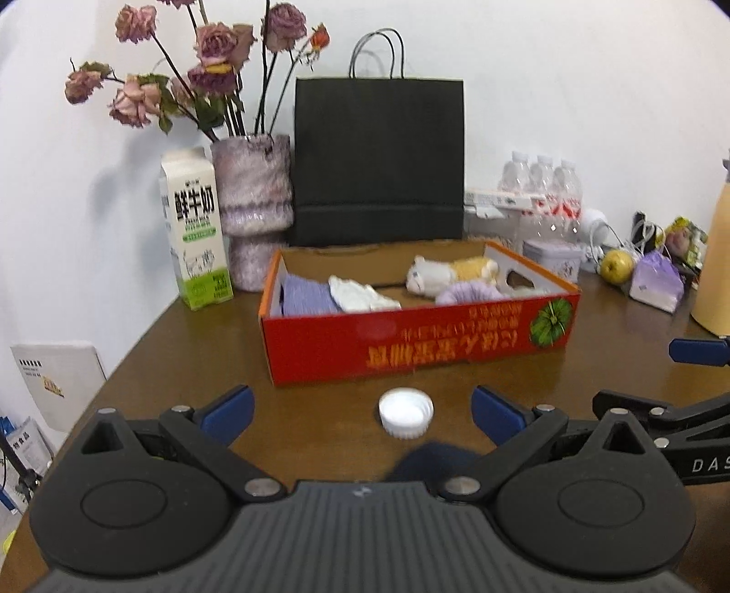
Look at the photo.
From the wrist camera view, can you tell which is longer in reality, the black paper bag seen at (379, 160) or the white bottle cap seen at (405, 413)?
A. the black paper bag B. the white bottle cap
A

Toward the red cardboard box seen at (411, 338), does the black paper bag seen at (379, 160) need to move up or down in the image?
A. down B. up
A

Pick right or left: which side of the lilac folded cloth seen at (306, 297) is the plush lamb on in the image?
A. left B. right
B

